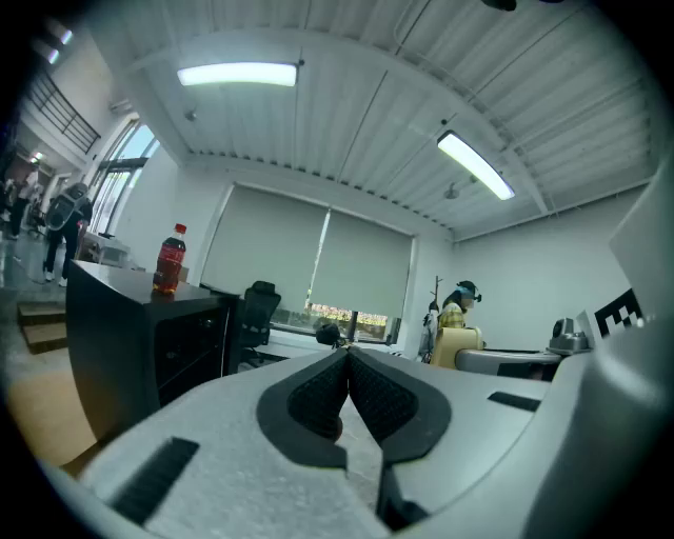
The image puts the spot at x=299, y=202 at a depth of 2.47 meters.
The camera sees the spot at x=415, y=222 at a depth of 2.72 meters.
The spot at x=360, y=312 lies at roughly 2.58 meters from the camera.
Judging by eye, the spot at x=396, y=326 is 2.73 meters from the camera.
